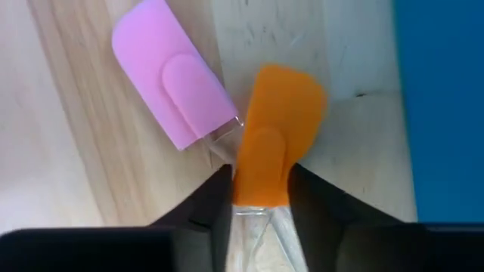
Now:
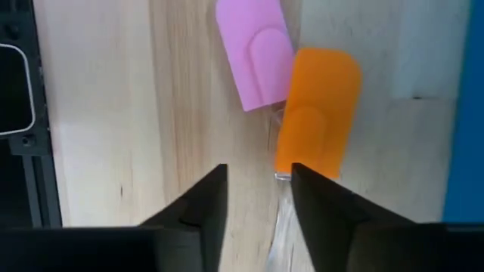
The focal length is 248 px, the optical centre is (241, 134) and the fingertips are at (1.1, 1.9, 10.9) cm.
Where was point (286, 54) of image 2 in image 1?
[205, 79]
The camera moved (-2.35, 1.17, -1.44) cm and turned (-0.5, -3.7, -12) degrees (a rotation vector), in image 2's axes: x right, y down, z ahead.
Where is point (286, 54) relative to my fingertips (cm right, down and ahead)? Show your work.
Same point in image 1: (205, 79)
Lens distortion: small
Without the rotation = (205, 79) rotated by (0.5, 3.7, 12) degrees = (233, 72)
Parallax in x = 233 - 286 = -53 px
Pixels from centre = 233 - 241 = -8 px
Depth = (focal length * move right - pixels from centre * move ahead) / parallax = (248 * (-2.35) - (-8) * (-1.44)) / (-53) = (-582.8 - 11.52) / (-53) = -594.32 / (-53) = 11.2 cm
Right of the camera = (x - centre x) * depth / focal length = (286 - 241) * 11.2 / 248 = 2.0 cm
Down from the camera = (y - centre y) * depth / focal length = (54 - 134) * 11.2 / 248 = -3.6 cm
Offset = (right, down, depth) - fingertips = (2.0, -3.6, 11.2) - (1.1, 1.9, 10.9) = (0.9, -5.5, 0.3) cm
Would the fingertips close on that exact spot? no
